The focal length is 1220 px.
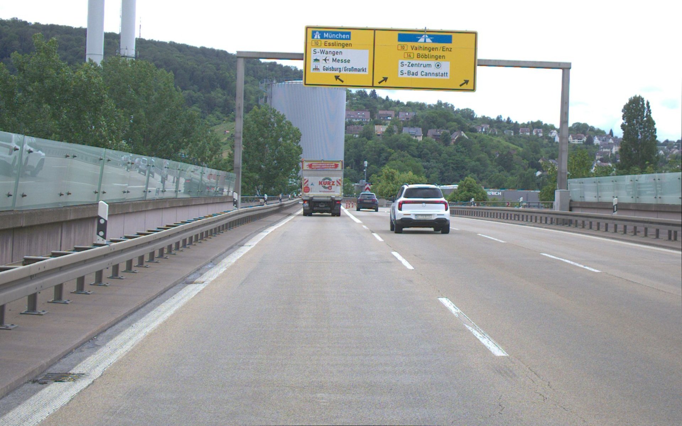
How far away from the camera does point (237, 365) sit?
1079 centimetres

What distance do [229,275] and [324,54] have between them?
1417 inches

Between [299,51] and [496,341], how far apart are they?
4477 cm

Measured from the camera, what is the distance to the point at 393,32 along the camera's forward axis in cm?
5618

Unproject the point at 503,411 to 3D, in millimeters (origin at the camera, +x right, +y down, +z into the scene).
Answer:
(1163, 1425, 8577)

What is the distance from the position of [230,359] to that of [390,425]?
10.6ft

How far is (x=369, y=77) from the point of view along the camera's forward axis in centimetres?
5626

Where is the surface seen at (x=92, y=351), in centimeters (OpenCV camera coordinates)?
(-231, 133, 1142)

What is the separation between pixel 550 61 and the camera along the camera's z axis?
56308mm

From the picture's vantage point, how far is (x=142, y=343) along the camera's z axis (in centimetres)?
1202

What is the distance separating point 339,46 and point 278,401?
4821cm

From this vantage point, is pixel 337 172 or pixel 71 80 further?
pixel 337 172

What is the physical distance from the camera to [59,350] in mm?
10969

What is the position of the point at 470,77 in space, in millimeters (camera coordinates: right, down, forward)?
(6090, -6015, 56247)

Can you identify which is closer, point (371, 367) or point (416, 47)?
point (371, 367)

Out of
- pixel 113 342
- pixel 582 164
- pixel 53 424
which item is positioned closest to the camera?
pixel 53 424

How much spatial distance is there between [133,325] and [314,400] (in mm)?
5073

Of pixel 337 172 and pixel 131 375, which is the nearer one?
pixel 131 375

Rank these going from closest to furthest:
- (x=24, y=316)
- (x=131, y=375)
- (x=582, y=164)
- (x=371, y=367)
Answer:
1. (x=131, y=375)
2. (x=371, y=367)
3. (x=24, y=316)
4. (x=582, y=164)

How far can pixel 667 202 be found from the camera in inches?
1593

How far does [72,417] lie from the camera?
8105mm

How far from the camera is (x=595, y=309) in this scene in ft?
53.0

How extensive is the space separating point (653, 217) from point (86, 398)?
30421 mm
